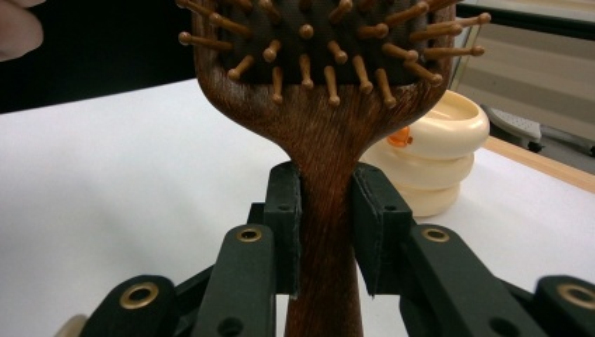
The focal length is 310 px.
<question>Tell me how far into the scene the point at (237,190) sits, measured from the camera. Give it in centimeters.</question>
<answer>30.5 centimeters.</answer>
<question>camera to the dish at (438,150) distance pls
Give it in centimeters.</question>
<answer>24.0 centimeters.</answer>
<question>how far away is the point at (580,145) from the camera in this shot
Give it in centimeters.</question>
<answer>166.3 centimeters.</answer>
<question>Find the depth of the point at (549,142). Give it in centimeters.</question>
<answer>169.1 centimeters.</answer>
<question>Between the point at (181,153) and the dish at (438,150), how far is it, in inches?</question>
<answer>10.5 inches.</answer>
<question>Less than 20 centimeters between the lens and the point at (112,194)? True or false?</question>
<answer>False.</answer>
